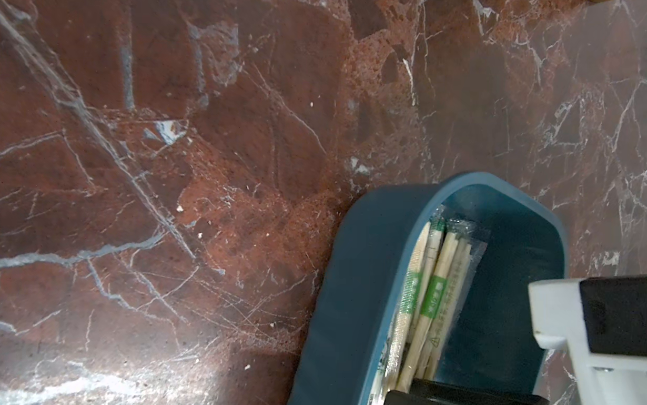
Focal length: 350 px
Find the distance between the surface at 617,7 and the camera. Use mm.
From the lens, the surface at 617,7 is about 392 millimetres away.
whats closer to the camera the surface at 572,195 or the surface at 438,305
Between the surface at 572,195 and the surface at 438,305, the one closer to the camera is the surface at 438,305.
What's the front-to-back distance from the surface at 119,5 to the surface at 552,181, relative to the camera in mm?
Depth-wise, the surface at 552,181 exceeds the surface at 119,5 by 226 millimetres.
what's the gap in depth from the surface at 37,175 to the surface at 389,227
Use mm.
Compared with the surface at 37,175, the surface at 389,227 is farther from the lens by 43 millimetres.
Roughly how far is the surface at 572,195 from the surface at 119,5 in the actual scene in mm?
Going straight from the surface at 572,195 to the surface at 119,5 covers 425 millimetres.
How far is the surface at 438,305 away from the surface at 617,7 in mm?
In the real scene, the surface at 438,305 and the surface at 617,7 are separated by 343 millimetres, point to point.
